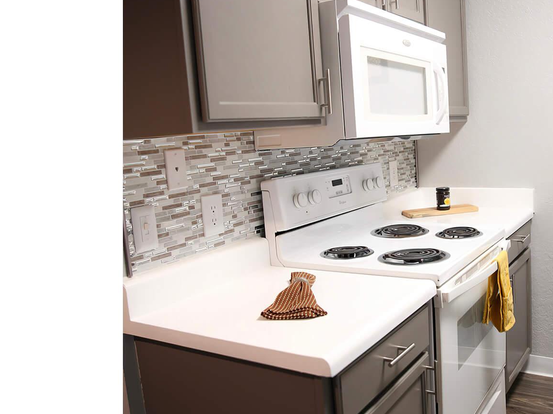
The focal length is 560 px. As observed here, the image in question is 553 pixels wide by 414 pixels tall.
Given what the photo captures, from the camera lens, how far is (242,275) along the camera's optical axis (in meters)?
1.83

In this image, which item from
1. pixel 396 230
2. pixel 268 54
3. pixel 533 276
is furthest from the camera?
pixel 533 276

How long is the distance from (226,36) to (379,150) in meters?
1.45

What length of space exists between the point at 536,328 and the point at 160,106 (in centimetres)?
224

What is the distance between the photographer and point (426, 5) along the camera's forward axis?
2312 mm

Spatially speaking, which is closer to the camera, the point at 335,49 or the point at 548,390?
the point at 335,49

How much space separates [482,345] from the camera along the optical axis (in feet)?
6.45

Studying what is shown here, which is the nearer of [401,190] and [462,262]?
[462,262]

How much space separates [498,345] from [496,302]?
1.03 ft

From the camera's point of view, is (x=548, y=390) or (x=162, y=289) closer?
(x=162, y=289)

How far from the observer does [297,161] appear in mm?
2160

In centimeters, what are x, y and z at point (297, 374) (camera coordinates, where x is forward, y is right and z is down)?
(121, 5, 36)

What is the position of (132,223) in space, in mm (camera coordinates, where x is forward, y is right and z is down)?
(1558, -370, 42)

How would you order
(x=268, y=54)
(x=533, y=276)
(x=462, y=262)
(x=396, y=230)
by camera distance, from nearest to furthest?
(x=268, y=54) → (x=462, y=262) → (x=396, y=230) → (x=533, y=276)

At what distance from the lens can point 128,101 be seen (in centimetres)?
144

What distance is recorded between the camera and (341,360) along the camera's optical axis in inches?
46.4

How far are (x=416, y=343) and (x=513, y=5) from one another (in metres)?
1.89

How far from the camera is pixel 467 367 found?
6.00ft

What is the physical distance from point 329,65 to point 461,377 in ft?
3.59

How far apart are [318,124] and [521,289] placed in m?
1.42

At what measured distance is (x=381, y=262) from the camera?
176 centimetres

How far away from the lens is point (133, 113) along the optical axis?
145 centimetres

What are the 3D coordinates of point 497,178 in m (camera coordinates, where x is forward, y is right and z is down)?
(2.74, 1.13, -0.15)
